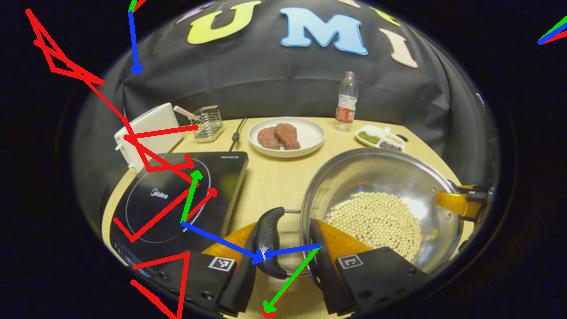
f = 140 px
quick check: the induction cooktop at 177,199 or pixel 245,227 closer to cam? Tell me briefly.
Closer: pixel 245,227
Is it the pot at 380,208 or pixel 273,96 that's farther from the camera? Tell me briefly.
Farther: pixel 273,96
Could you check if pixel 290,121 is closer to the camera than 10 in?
Nope
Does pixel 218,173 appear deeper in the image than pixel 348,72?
Nope
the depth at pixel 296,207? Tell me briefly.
Approximately 9.0 in.
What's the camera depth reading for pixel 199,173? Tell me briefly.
Maybe 8.7 in.
